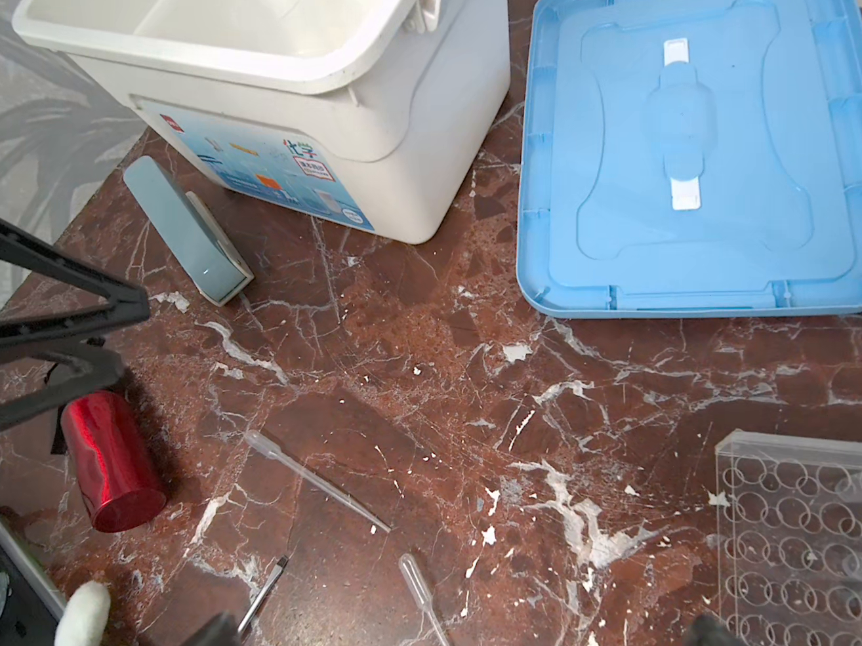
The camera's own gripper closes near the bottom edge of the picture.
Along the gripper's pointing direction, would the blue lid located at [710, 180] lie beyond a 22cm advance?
yes
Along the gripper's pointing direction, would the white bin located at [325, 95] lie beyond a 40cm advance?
no
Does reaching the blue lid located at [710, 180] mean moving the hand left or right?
right
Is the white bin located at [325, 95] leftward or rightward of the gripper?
left
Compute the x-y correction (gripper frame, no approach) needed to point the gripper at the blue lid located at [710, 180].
19.5cm right, then 6.5cm up
